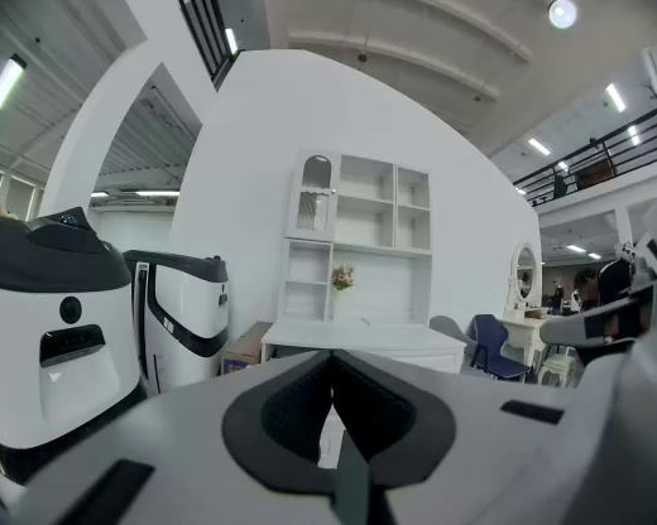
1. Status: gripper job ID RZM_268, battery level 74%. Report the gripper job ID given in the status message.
The gripper job ID is RZM_268.
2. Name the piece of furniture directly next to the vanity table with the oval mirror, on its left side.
A blue chair
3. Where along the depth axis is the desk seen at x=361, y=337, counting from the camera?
0.91 m.
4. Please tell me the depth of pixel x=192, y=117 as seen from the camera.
1.34 m.
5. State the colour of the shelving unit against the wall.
The shelving unit is white.
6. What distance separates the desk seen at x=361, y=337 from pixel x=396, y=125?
1.92 m.
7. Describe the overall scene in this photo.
The photo shows a large indoor space with high ceilings, white walls and an upper level with dark railings. A white desk with shelves above it stands against the far wall, with chairs and a vanity table to the right and two bulky white and dark grey machines to the left. A dark gripper is in the foreground.
